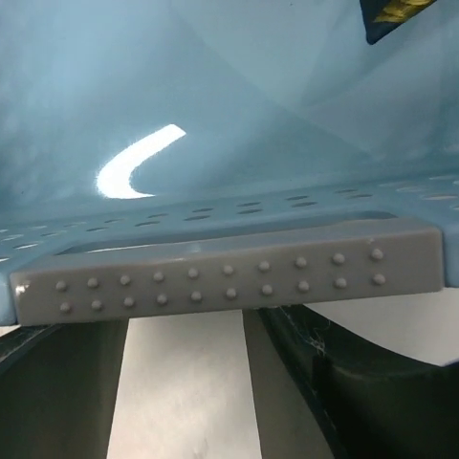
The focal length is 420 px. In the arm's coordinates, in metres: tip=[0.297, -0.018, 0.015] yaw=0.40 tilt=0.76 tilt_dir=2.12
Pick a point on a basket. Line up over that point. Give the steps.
Basket: pixel (76, 160)
Spot straight below the gripper: (190, 271)
Gap right in the image ≈ -0.046 m
Gap up in the image ≈ 0.043 m
Image right, in the arm's axes = (cos(yaw), sin(yaw)) = (cos(0.40), sin(0.40)) = (0.921, 0.389)
Image up, in the arm's axes = (-sin(yaw), cos(yaw)) = (-0.389, 0.921)
Move = gap right · image right + gap up · image up = -0.046 · (0.921, 0.389) + 0.043 · (-0.389, 0.921) = (-0.059, 0.022) m
Target = tip + move = (0.297, -0.018) + (-0.059, 0.022) = (0.238, 0.004) m
Length of the move = √((-0.059)² + 0.022²) = 0.063 m
Lined up before the move (within 0.02 m)? 0.063 ≥ 0.02, so no
